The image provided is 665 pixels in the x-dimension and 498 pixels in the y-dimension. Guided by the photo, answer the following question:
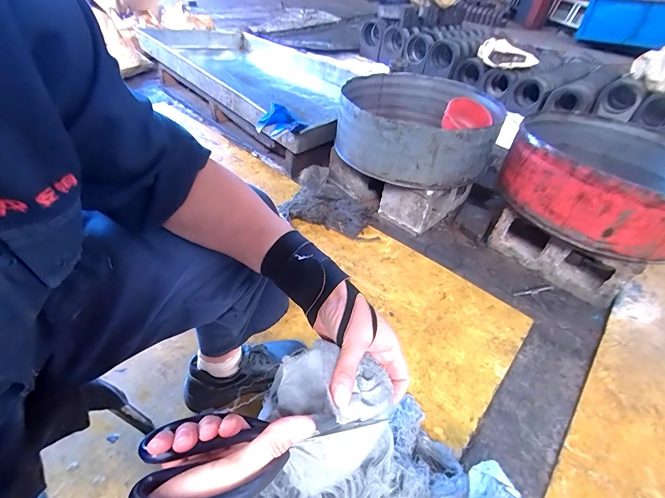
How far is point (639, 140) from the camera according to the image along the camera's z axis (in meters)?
1.123

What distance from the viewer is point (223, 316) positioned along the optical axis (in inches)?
19.25

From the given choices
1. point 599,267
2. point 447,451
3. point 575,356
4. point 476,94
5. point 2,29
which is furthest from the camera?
point 476,94

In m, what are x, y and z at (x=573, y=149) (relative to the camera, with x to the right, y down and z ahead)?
(0.876, -0.363, 1.237)

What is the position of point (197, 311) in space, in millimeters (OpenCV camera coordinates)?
(-177, 81, 446)

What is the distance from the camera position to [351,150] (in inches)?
45.06

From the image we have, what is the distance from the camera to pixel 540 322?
93.2 cm

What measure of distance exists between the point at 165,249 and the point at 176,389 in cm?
47.6

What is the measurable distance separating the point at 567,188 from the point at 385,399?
851mm

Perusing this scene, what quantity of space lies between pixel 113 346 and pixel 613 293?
1194 millimetres

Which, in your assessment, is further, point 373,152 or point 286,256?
point 373,152

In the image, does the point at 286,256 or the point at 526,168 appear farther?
the point at 526,168

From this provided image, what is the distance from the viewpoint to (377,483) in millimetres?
314

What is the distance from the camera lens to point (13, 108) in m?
0.198

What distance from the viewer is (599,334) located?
928 millimetres

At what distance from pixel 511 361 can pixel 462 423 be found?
226 mm

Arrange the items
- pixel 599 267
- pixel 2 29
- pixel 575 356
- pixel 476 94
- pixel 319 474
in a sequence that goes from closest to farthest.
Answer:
pixel 2 29 → pixel 319 474 → pixel 575 356 → pixel 599 267 → pixel 476 94

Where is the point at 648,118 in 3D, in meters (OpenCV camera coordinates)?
(1.914, -0.793, 2.068)

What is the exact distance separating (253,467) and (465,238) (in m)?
1.109

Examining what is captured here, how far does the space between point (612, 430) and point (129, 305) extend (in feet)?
3.146

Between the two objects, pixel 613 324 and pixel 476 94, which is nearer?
pixel 613 324

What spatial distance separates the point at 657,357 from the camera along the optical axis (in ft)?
2.870

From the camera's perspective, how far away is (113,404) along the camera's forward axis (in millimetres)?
537
